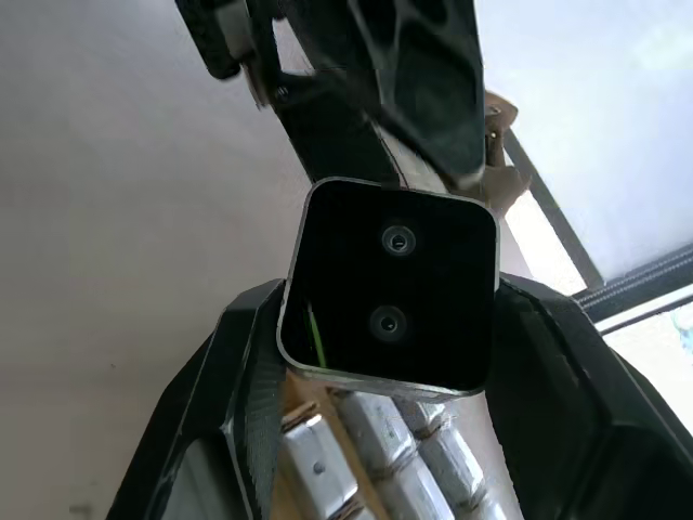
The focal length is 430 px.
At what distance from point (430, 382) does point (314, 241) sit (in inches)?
1.47

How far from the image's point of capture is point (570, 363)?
6.3 cm

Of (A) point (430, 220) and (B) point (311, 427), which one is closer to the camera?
(A) point (430, 220)

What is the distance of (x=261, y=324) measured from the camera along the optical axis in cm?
7.6

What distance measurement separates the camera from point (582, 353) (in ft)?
0.209

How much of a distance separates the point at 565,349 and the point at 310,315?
0.045 meters

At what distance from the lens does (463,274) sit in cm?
8.9

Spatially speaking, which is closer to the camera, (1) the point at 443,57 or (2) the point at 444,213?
(1) the point at 443,57

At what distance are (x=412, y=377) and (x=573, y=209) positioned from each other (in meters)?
0.790

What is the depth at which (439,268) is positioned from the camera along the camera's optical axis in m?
0.090

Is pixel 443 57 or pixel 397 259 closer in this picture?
pixel 443 57

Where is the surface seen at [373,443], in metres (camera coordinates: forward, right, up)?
(0.220, 0.017, -0.095)

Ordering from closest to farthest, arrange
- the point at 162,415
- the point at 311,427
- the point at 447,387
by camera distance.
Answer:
1. the point at 162,415
2. the point at 447,387
3. the point at 311,427

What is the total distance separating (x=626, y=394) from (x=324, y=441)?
0.162 metres

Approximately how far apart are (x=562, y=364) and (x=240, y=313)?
53 millimetres

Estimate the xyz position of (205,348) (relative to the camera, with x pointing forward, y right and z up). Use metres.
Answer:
(0.070, -0.022, -0.015)

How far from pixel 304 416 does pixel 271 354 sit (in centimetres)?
13.4

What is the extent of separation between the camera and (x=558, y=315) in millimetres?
72

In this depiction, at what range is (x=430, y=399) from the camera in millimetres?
89

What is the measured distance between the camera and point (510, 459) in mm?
81

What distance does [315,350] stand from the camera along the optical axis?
83mm

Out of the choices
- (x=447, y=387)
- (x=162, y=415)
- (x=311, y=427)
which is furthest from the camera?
(x=311, y=427)

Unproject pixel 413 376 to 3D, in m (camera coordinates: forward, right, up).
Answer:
(0.082, 0.014, -0.022)
